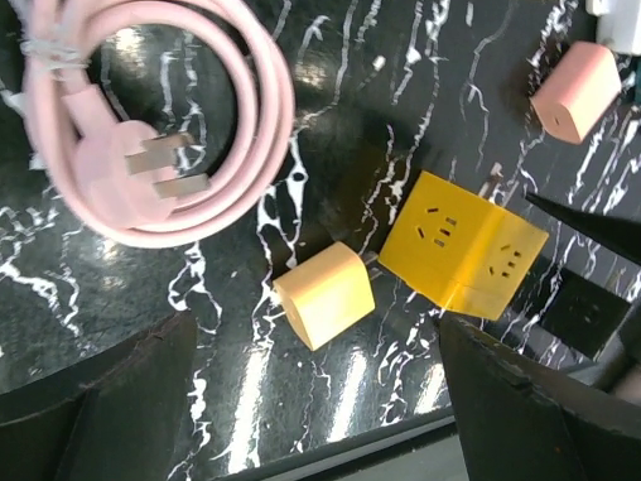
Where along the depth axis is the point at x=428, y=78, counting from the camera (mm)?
256mm
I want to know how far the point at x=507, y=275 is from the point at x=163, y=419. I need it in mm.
206mm
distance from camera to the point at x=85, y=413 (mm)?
78mm
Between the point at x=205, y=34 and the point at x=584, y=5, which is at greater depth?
The point at x=584, y=5
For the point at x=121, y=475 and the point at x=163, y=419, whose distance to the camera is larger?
The point at x=163, y=419
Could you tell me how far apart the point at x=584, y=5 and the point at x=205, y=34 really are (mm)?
241mm
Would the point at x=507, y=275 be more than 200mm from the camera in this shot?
Yes
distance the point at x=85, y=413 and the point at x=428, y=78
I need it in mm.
230mm
